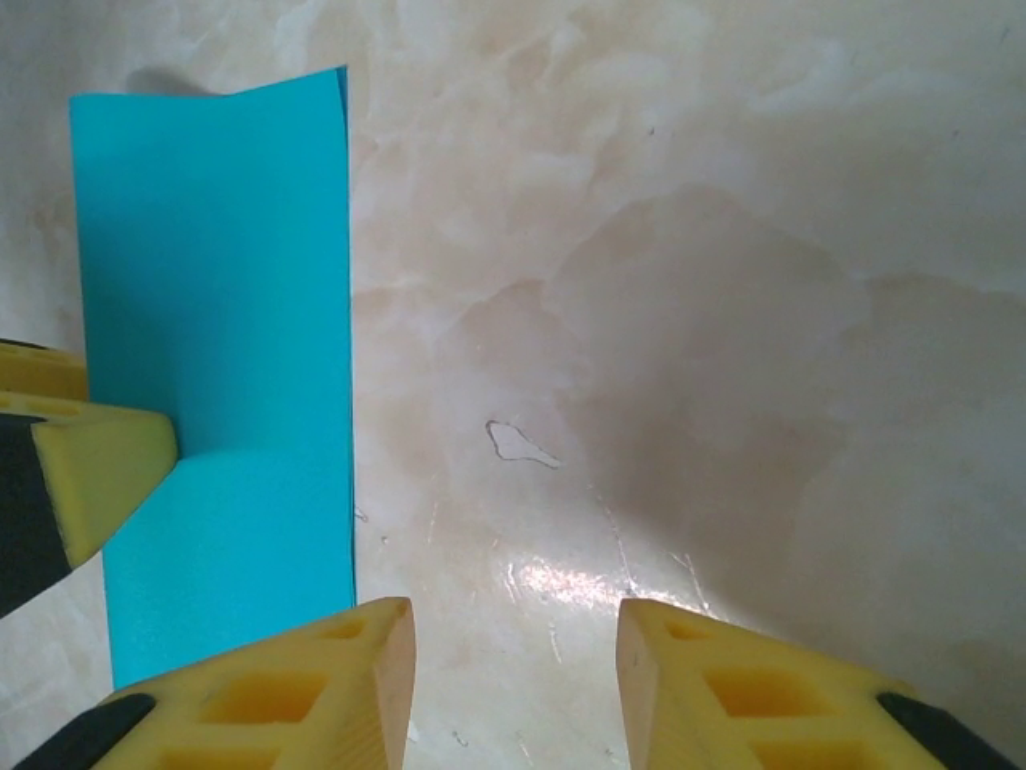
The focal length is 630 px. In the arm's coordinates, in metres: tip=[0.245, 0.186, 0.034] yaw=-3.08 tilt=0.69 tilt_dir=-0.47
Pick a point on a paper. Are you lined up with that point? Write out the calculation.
Paper: at (217, 289)
Spot straight below the gripper: (597, 572)
Error right in the image: about -0.107 m
Error up in the image: about 0.054 m
Image right, in the arm's axes = (cos(yaw), sin(yaw)) = (cos(-3.08), sin(-3.08)) = (-0.998, -0.062)
Image up, in the arm's axes = (-sin(yaw), cos(yaw)) = (0.062, -0.998)
Move = error right * image right + error up * image up = -0.107 * (-0.998, -0.062) + 0.054 * (0.062, -0.998) = (0.110, -0.047) m
Goal = tip + move = (0.245, 0.186) + (0.110, -0.047) = (0.355, 0.139) m
Distance to move = sqrt(0.110^2 + (-0.047)^2) = 0.120 m
Lined up (within 0.02 m)? 0.120 >= 0.02, so no
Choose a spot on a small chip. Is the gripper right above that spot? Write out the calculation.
Small chip: at (526, 445)
Spot straight below the gripper: (597, 572)
Error right in the image: about -0.015 m
Error up in the image: about 0.022 m
Image right, in the arm's axes = (cos(yaw), sin(yaw)) = (cos(-3.08), sin(-3.08)) = (-0.998, -0.062)
Image up, in the arm's axes = (-sin(yaw), cos(yaw)) = (0.062, -0.998)
Move = error right * image right + error up * image up = -0.015 * (-0.998, -0.062) + 0.022 * (0.062, -0.998) = (0.016, -0.021) m
Goal = tip + move = (0.245, 0.186) + (0.016, -0.021) = (0.261, 0.165) m
Distance to move = sqrt(0.016^2 + (-0.021)^2) = 0.026 m
Lined up (within 0.02 m)? 0.026 >= 0.02, so no
